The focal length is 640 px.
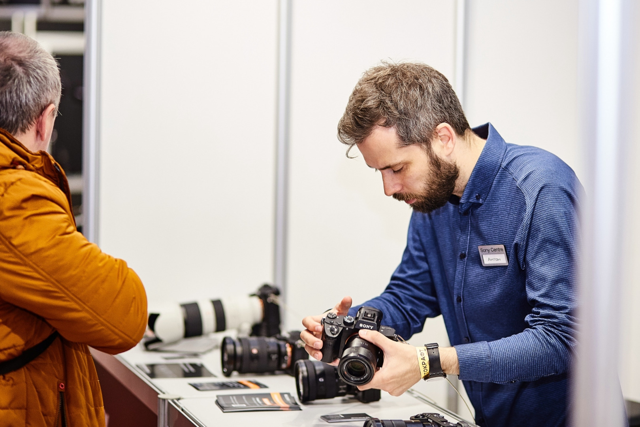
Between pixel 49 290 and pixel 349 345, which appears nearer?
pixel 49 290

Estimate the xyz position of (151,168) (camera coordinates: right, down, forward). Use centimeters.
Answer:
(-71, -19, 270)

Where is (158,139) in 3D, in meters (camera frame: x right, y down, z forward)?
(-0.68, -0.31, 2.70)

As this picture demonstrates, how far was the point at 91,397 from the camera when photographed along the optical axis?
53.8 inches

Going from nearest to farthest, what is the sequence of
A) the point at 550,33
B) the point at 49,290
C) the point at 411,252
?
the point at 49,290
the point at 411,252
the point at 550,33

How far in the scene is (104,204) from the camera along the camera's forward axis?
2.64m

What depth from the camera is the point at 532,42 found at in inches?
91.7

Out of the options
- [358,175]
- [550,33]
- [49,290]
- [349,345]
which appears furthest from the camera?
[358,175]

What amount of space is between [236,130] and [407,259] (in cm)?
128

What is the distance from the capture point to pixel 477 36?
252 centimetres

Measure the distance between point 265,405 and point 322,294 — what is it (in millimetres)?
1242

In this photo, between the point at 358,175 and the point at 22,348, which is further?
the point at 358,175

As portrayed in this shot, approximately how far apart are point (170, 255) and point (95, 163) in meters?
0.49

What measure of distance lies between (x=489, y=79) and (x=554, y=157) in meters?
1.01

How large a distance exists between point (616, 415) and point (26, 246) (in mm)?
971

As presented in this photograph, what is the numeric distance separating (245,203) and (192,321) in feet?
2.21

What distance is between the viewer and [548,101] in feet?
7.50

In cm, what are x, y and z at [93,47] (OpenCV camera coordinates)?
(-91, -67, 260)

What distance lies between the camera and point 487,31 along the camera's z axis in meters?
2.48

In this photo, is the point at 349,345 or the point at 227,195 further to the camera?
the point at 227,195

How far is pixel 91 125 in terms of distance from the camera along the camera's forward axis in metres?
2.60

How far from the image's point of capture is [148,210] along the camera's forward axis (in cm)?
270

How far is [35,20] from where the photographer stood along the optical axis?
115 inches
